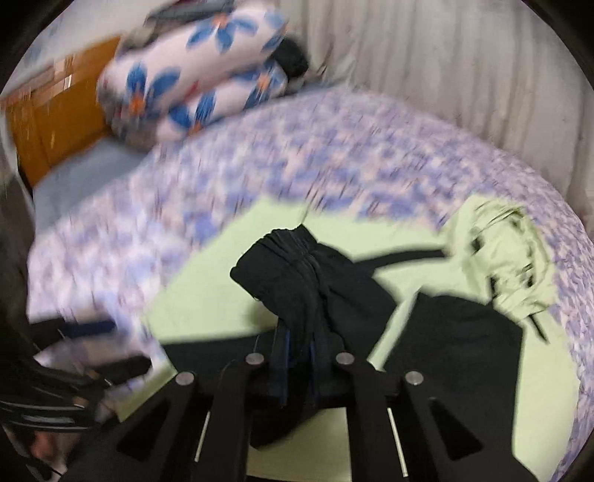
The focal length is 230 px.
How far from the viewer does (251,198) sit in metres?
0.336

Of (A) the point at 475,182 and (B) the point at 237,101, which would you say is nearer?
(A) the point at 475,182

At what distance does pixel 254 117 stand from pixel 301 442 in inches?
28.64

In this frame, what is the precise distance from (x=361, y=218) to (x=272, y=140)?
308mm

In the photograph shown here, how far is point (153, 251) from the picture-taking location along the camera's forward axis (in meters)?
0.258

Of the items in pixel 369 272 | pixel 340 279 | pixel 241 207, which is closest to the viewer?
pixel 340 279

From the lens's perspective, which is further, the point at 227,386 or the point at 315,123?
the point at 315,123

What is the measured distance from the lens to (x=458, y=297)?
215 millimetres

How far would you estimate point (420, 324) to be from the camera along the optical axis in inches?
7.79

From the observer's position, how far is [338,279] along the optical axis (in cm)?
16.4

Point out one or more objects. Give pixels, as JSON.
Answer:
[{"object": "orange wooden board", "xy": [56, 122]}]

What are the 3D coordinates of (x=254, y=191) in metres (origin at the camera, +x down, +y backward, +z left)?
(-0.100, -0.348, 0.069)

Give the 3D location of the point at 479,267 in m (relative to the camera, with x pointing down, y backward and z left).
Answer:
(0.017, -0.247, -0.258)

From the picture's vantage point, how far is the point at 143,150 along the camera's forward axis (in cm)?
52.7

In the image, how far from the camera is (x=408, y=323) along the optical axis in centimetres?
20.1

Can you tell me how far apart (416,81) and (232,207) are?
47.66 inches

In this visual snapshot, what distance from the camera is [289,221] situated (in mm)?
274

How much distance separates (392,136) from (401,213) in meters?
0.331
